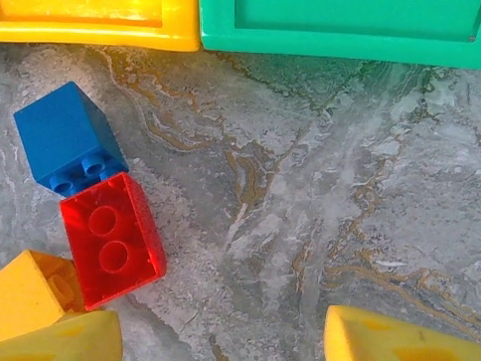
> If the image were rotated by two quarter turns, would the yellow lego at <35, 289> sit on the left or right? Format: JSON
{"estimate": "right"}
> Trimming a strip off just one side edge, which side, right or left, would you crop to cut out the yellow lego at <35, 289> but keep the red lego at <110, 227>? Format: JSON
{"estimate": "left"}
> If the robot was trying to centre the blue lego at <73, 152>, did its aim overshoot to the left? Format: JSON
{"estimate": "no"}
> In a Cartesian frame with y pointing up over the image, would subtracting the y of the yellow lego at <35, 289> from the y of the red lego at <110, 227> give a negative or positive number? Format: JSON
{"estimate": "positive"}
